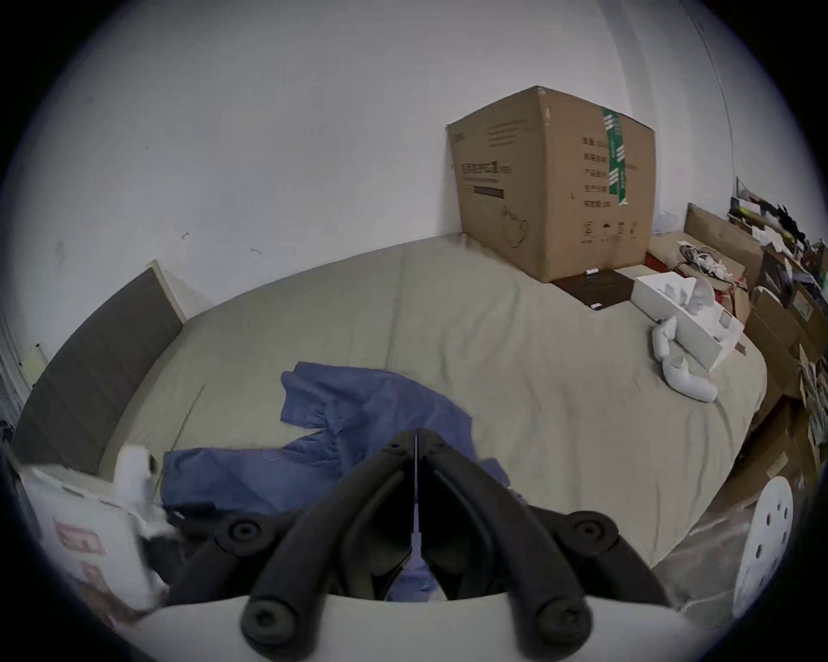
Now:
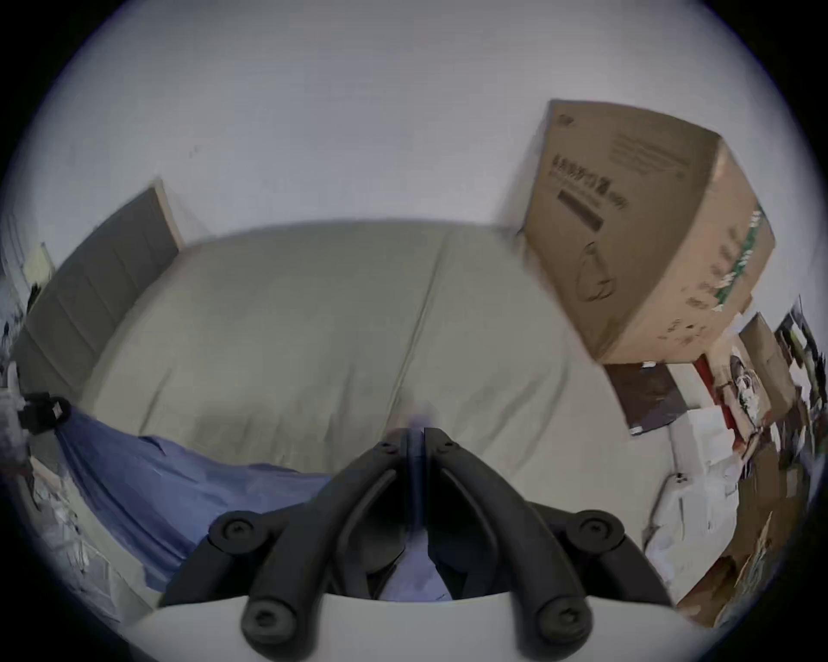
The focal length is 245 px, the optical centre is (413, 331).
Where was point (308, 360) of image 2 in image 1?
[323, 339]
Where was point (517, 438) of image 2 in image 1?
[493, 332]
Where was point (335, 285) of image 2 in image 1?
[330, 298]
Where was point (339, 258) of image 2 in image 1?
[327, 285]
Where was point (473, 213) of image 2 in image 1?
[420, 230]
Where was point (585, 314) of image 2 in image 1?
[520, 256]
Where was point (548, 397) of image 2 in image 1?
[508, 306]
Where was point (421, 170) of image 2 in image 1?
[371, 210]
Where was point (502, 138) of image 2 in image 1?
[423, 167]
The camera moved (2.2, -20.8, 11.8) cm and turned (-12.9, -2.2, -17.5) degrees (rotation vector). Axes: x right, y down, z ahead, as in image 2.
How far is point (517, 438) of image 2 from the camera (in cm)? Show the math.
In image 1: (493, 332)
Lens distortion: too large to triangulate
Depth ~ 32.2 cm
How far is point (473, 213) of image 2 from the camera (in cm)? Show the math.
In image 1: (420, 230)
Lens distortion: too large to triangulate
Depth ~ 78.3 cm
